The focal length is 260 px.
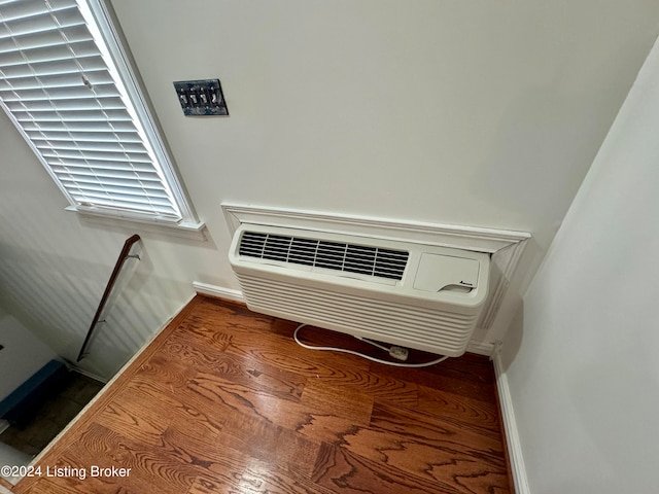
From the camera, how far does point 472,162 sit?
80 centimetres

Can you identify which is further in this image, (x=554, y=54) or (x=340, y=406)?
(x=340, y=406)

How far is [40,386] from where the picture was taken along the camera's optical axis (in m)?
2.67

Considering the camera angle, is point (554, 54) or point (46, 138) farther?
point (46, 138)

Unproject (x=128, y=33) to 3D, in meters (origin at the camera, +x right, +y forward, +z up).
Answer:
(-0.70, 0.90, 0.74)

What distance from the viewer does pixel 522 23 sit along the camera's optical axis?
0.59 metres

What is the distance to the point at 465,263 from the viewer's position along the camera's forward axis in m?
0.91

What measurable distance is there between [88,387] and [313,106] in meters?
3.93

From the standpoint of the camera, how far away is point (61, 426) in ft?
8.54

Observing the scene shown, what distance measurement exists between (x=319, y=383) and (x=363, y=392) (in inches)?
8.2

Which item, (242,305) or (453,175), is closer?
(453,175)

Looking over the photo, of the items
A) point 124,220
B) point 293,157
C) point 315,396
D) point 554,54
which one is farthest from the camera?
point 124,220

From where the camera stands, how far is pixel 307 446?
1.02 metres

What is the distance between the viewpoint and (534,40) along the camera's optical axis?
1.98ft

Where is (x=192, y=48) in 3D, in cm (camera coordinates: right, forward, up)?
(-46, 86, 66)

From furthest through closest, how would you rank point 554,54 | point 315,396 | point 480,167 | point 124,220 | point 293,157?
point 124,220
point 315,396
point 293,157
point 480,167
point 554,54

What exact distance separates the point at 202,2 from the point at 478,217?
1098 millimetres

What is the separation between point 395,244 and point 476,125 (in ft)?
1.49

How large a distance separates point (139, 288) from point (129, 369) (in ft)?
2.40

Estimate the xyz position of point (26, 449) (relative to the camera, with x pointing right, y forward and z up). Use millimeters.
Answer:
(-2777, 2373, -1853)

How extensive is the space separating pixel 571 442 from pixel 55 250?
9.69 ft

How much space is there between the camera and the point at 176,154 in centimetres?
115

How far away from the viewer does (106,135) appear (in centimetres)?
117
